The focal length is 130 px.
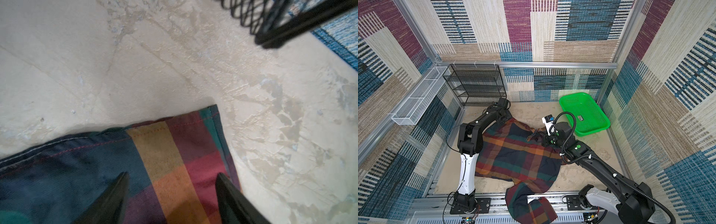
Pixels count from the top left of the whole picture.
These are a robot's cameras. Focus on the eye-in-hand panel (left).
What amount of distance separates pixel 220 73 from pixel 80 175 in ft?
0.521

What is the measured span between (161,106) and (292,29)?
98mm

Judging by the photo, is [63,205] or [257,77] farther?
[257,77]

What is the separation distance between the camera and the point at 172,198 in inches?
4.77

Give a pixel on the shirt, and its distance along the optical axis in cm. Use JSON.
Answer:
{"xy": [164, 154], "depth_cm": 12.1}

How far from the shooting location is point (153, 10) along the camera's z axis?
0.124 metres

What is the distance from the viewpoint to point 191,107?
129 millimetres

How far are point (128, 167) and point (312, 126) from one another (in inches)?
8.52

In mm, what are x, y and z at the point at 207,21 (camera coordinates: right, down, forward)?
(38, -86, 133)

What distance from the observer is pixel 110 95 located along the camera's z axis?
0.382ft

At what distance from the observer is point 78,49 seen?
4.44 inches

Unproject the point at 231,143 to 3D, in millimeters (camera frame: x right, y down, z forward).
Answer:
(64, 36, 136)

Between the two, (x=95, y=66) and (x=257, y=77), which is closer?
(x=95, y=66)

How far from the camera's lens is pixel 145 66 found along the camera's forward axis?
122 mm

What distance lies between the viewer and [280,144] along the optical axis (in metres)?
0.146

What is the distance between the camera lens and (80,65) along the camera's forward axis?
0.370 ft

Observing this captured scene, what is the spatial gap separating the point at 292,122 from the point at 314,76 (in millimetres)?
62
